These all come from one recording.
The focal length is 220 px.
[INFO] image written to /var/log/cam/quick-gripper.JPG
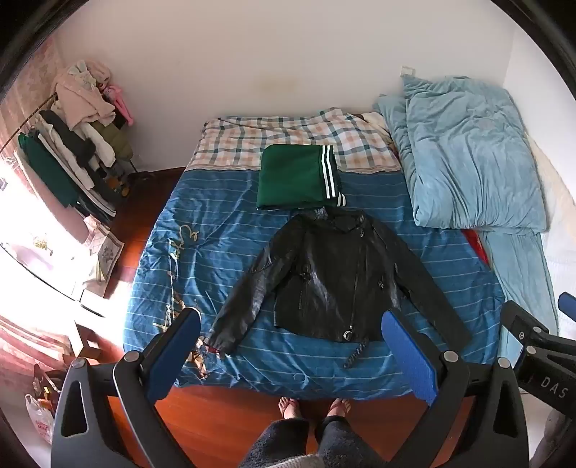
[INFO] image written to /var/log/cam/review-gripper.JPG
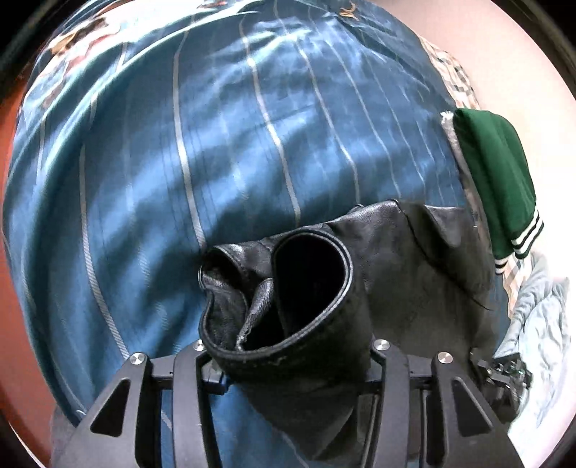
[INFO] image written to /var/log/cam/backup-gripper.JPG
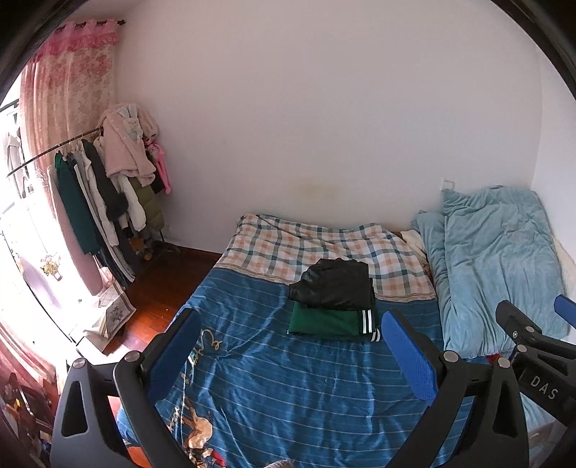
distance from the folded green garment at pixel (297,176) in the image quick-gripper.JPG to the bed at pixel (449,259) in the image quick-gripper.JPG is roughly 0.625 meters
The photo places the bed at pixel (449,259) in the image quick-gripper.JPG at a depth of 0.636 meters.
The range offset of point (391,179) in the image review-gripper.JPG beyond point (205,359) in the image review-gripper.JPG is 0.178 meters.
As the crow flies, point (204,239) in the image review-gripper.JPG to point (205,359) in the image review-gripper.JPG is 0.093 meters.
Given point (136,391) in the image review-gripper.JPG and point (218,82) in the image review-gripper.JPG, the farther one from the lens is point (218,82) in the image review-gripper.JPG.
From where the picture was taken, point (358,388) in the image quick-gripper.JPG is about 0.475 meters away.
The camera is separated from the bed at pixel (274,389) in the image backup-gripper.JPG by 0.560 meters.
